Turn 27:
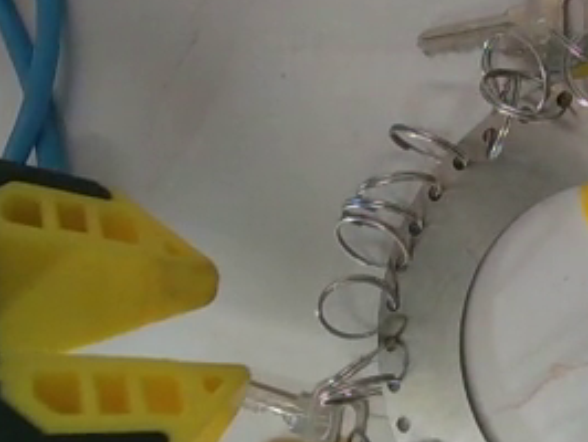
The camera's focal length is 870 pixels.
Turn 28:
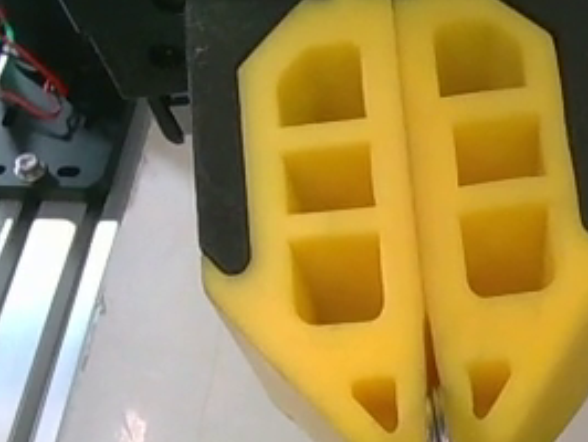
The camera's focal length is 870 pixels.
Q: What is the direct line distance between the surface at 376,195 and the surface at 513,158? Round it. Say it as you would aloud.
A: two centimetres
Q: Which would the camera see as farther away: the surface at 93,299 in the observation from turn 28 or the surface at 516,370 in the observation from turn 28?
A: the surface at 93,299 in the observation from turn 28
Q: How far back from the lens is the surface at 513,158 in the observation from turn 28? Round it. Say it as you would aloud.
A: eleven centimetres
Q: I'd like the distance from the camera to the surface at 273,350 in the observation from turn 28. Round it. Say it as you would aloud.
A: ten centimetres
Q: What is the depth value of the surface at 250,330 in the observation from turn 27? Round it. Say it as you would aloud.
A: twenty-eight centimetres
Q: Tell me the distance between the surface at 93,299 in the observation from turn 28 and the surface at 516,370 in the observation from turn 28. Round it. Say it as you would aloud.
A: thirty-two centimetres
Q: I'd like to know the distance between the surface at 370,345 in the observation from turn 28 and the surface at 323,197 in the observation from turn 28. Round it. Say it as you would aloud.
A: two centimetres
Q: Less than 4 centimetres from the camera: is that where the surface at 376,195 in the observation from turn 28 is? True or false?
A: false
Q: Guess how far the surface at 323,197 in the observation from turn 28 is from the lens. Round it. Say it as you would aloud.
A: eleven centimetres
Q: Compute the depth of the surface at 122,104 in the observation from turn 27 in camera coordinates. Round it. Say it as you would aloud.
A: thirty-two centimetres
